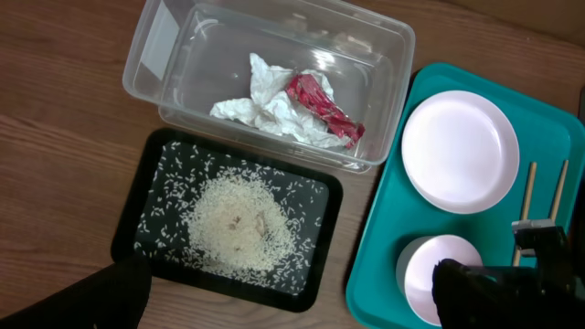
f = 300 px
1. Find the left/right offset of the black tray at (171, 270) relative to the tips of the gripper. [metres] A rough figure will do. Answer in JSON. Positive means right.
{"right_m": -0.17}
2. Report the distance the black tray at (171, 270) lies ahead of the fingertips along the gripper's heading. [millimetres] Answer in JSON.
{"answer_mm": 230}
